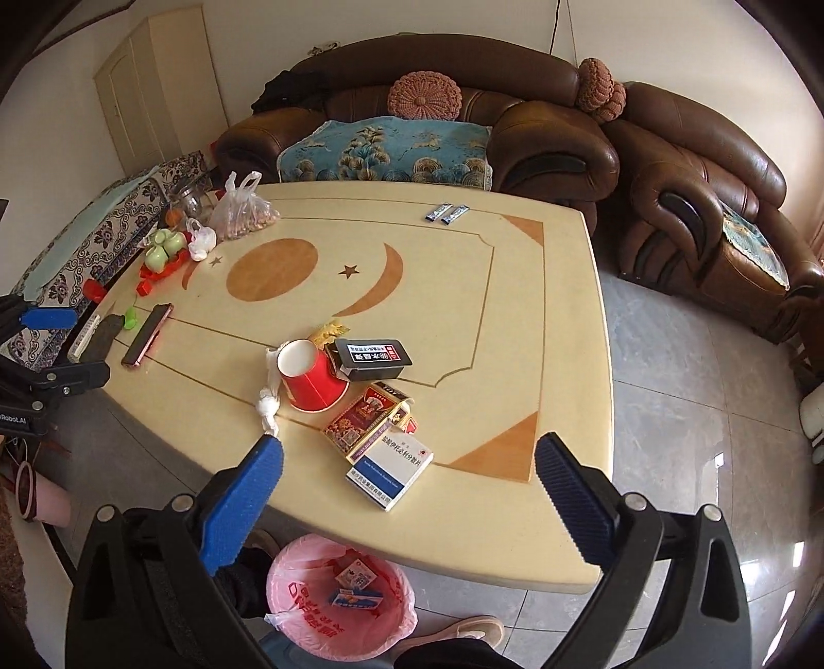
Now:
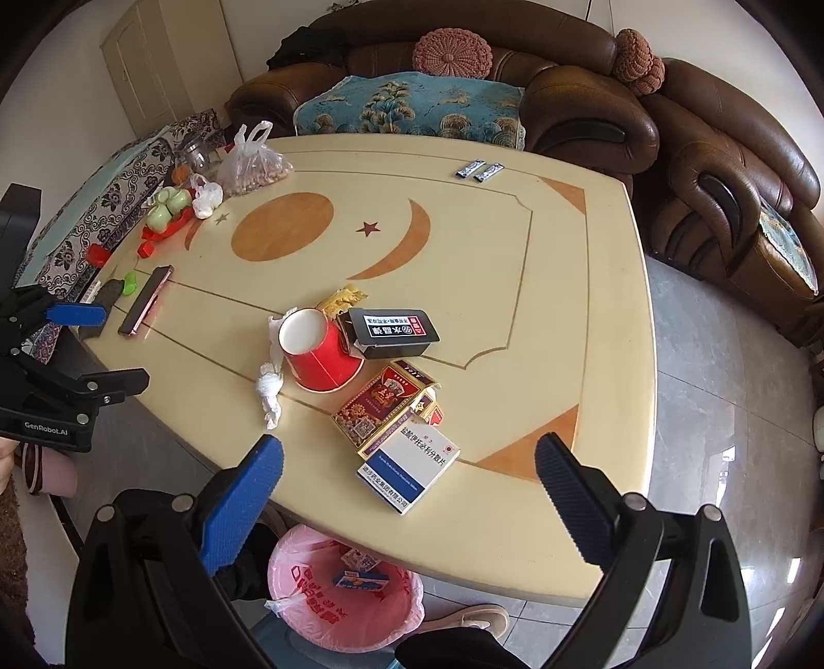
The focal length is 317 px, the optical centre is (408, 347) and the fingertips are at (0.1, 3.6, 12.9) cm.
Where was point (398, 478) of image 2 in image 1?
[381, 478]
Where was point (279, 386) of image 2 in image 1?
[276, 407]
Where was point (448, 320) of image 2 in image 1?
[420, 347]
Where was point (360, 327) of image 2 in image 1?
[345, 354]
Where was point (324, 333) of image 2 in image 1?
[315, 357]
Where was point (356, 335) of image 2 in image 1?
[342, 361]
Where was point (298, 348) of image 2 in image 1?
[294, 371]
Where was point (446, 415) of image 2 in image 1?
[419, 424]
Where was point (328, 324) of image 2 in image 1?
[318, 351]
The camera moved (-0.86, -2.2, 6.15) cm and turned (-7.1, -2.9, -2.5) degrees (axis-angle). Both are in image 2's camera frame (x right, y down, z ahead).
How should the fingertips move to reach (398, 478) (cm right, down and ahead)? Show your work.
Match in image 1: (381, 478)
Lens distortion: small
Without the rotation = (381, 478) rotated by (7.1, 2.9, 2.5) degrees = (393, 433)
Shift in y = 433 − 478 = -45 px
Pixels from centre = 433 − 347 = 86 px
Depth = (focal length × move down − pixels from centre × move ahead) / shift = (317 × (-2.2) − 86 × 6.15) / (-45) = (-697.4 − 528.9) / (-45) = -1226.3 / (-45) = 27.3 cm
Right of the camera ≈ -0.9 cm
Down from the camera ≈ 12.0 cm
Offset = (right, down, depth) − fingertips = (-0.9, 12.0, 27.3) − (0.1, 3.6, 12.9) = (-1.0, 8.4, 14.4) cm
Between the fingers? no
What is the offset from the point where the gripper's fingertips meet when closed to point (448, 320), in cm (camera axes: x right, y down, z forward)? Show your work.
Match in image 1: (420, 347)
Lens distortion: small
Without the rotation = (420, 347) rotated by (7.1, 2.9, 2.5) degrees = (437, 308)
Shift in y = 308 − 320 = -12 px
Pixels from centre = 308 − 347 = -39 px
Depth = (focal length × move down − pixels from centre × move ahead) / shift = (317 × (-2.2) − (-39) × 6.15) / (-12) = (-697.4 − (-239.85)) / (-12) = -457.55 / (-12) = 38.1 cm
Right of the camera = (x − centre x) × depth / focal length = (448 − 408) × 38.1 / 317 = 4.8 cm
Down from the camera = (y − centre y) × depth / focal length = (320 − 347) × 38.1 / 317 = -3.2 cm
Offset = (right, down, depth) − fingertips = (4.8, -3.2, 38.1) − (0.1, 3.6, 12.9) = (4.7, -6.8, 25.2) cm
Between the fingers? no
